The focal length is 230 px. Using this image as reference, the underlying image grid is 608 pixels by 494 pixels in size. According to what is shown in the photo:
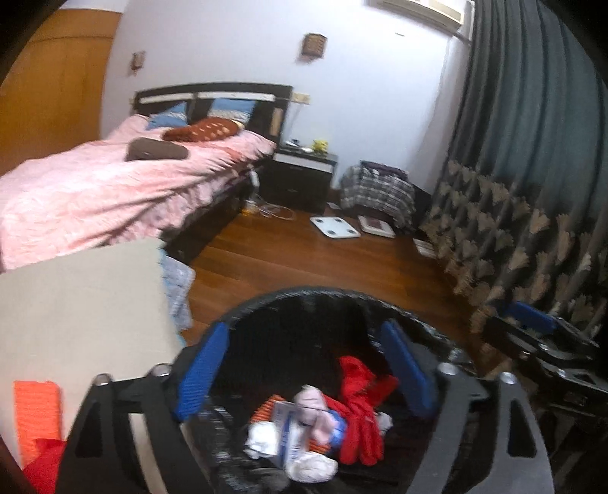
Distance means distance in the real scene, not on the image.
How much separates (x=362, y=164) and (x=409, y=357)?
6.315 ft

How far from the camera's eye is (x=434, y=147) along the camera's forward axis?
169.5 centimetres

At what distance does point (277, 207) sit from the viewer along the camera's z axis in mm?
1825

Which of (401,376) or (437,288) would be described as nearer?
(401,376)

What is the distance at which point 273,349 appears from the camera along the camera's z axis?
0.990 feet

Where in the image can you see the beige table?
(76, 304)

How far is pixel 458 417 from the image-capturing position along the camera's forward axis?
0.047 metres

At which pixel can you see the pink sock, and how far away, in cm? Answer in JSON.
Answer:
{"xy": [314, 409], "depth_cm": 23.7}

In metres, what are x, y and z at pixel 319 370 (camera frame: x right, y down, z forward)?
(0.025, 0.175, 0.337)

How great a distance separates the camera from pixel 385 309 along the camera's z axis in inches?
13.21

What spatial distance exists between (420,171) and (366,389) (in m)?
2.065

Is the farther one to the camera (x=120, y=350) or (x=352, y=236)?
(x=352, y=236)

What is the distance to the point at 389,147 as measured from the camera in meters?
1.783

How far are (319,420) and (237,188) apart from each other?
4.587 feet

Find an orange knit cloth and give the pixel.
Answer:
[36, 410]

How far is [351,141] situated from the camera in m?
1.819

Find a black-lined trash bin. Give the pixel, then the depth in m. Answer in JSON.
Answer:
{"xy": [342, 295], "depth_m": 0.341}

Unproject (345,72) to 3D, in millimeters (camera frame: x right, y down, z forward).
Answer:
(354, -1607, 1500)

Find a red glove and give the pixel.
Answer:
[48,466]

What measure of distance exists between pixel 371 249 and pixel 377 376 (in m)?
1.280

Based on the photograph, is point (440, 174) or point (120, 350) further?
point (440, 174)

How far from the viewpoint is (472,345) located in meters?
0.917
